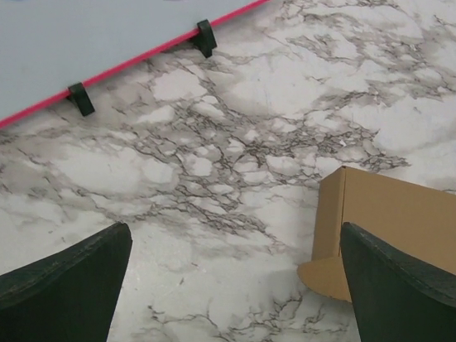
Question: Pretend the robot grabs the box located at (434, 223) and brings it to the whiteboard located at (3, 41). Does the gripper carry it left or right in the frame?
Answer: left

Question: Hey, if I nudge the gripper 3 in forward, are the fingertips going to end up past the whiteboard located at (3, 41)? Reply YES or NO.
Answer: NO

